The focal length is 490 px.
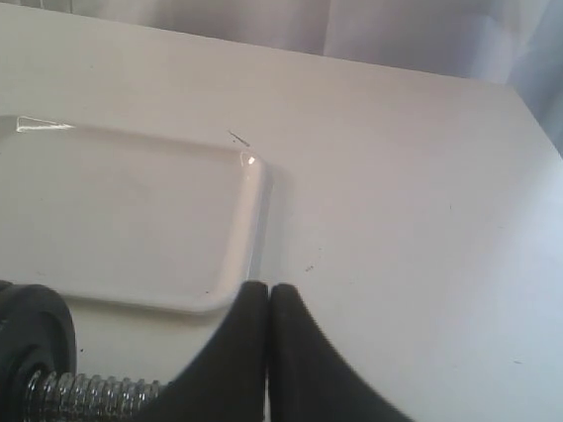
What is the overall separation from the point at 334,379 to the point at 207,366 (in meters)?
0.020

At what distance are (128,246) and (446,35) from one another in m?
0.490

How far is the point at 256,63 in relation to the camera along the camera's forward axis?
587mm

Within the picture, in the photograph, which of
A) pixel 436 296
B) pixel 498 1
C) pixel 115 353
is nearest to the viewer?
pixel 115 353

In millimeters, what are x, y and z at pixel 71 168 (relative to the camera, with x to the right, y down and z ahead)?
(-170, -34, 391)

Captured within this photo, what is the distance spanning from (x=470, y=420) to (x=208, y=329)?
0.147 metres

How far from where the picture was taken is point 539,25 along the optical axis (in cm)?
59.0

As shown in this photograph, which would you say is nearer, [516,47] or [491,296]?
[491,296]

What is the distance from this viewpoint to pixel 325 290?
12.64 inches

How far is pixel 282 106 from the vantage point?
1.673ft

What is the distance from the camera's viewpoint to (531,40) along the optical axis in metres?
0.601

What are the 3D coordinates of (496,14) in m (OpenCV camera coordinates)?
(0.261, -0.239, 0.593)

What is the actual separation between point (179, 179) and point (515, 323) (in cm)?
26.0

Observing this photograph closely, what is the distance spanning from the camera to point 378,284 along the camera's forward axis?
1.081ft

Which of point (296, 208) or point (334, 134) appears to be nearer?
point (296, 208)

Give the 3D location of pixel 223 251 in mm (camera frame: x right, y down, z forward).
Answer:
(-40, 28, 337)

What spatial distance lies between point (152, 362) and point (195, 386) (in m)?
0.212

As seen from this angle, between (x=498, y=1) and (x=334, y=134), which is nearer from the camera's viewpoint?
(x=334, y=134)

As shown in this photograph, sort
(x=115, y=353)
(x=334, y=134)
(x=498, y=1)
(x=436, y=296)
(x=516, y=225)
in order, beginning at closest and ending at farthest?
(x=115, y=353), (x=436, y=296), (x=516, y=225), (x=334, y=134), (x=498, y=1)

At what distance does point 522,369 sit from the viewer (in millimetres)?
291

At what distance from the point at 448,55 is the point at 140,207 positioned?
1.518ft

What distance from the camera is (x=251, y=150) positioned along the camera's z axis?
0.440 metres

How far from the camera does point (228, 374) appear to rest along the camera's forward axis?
75 millimetres
